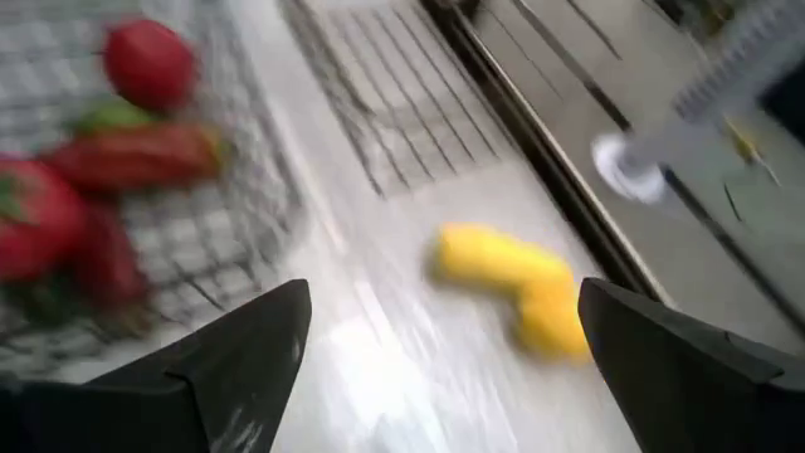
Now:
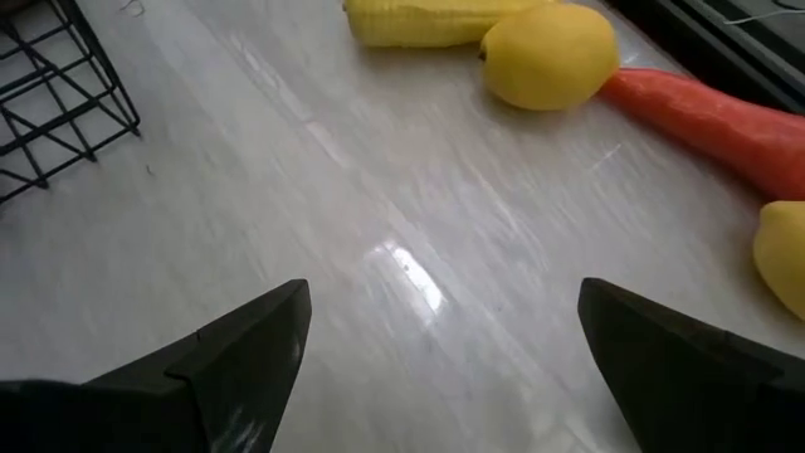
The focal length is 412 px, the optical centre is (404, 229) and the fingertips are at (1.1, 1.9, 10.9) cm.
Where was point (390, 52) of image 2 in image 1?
[448, 278]
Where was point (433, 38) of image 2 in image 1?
[482, 286]
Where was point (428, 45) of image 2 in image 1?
[477, 287]
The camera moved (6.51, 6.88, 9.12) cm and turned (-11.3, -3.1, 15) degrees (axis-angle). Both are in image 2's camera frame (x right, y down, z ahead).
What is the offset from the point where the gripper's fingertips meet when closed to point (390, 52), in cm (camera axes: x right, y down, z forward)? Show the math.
Match in image 1: (448, 278)
Lens distortion: small
Without the rotation = (448, 278) rotated by (11.3, 3.1, -15) degrees = (471, 181)
Shift in y = 181 − 52 = 129 px
Pixels from centre = 181 − 229 = -48 px
Depth = (focal length × move down − pixels from centre × move ahead) ÷ shift = (412 × 6.88 − (-48) × 9.12) ÷ 129 = (2834.56 − (-437.76)) ÷ 129 = 3272.32 ÷ 129 = 25.4 cm
Right of the camera = (x − centre x) × depth ÷ focal length = (390 − 404) × 25.4 ÷ 412 = -0.9 cm
Down from the camera = (y − centre y) × depth ÷ focal length = (52 − 229) × 25.4 ÷ 412 = -10.9 cm
From the fingertips = (right, down, depth) − fingertips = (-0.9, -10.9, 25.4) − (1.1, 1.9, 10.9) = (-2.0, -12.8, 14.5) cm
Between the fingers? no
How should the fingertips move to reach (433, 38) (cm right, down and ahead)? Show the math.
Match in image 1: (482, 286)
Lens distortion: small
Without the rotation = (482, 286) rotated by (11.3, 3.1, -15) degrees = (507, 180)
Shift in y = 180 − 38 = 142 px
Pixels from centre = 180 − 229 = -49 px
Depth = (focal length × move down − pixels from centre × move ahead) ÷ shift = (412 × 6.88 − (-49) × 9.12) ÷ 142 = (2834.56 − (-446.88)) ÷ 142 = 3281.44 ÷ 142 = 23.1 cm
Right of the camera = (x − centre x) × depth ÷ focal length = (433 − 404) × 23.1 ÷ 412 = 1.6 cm
Down from the camera = (y − centre y) × depth ÷ focal length = (38 − 229) × 23.1 ÷ 412 = -10.7 cm
From the fingertips = (right, down, depth) − fingertips = (1.6, -10.7, 23.1) − (1.1, 1.9, 10.9) = (0.5, -12.6, 12.2) cm
Between the fingers? no
